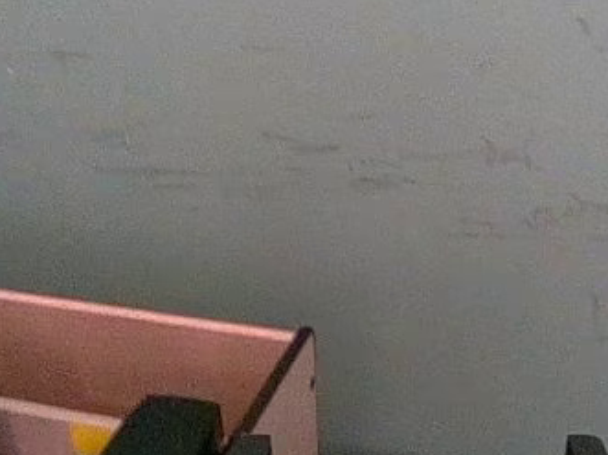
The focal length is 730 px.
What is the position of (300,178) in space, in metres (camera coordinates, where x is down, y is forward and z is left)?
(-0.024, 0.366, 0.001)

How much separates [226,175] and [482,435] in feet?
0.653

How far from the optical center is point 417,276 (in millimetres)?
366

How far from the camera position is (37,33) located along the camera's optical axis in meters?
0.380

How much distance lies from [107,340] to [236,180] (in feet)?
0.352

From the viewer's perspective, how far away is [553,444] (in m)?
0.380

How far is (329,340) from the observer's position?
1.310 feet

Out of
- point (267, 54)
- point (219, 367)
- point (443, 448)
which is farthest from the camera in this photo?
point (443, 448)

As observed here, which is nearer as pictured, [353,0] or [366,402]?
[353,0]

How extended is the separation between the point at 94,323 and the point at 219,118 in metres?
0.118

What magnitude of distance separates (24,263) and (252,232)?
0.150 meters

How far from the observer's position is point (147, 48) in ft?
1.192

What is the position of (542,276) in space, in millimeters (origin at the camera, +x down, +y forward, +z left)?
(24, 344, -117)

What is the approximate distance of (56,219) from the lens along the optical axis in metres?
0.425

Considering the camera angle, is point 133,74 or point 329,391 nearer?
point 133,74

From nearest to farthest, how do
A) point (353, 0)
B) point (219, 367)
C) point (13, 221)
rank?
1. point (219, 367)
2. point (353, 0)
3. point (13, 221)

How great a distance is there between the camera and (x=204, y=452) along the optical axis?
8.63 inches

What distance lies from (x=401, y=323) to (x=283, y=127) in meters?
0.120

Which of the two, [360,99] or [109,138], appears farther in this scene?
[109,138]

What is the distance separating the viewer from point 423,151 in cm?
33.9

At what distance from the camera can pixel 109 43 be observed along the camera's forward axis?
1.210 feet

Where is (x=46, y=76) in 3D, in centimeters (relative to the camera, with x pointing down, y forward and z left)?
(-7.8, 38.8, 13.1)

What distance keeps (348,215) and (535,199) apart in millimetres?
93
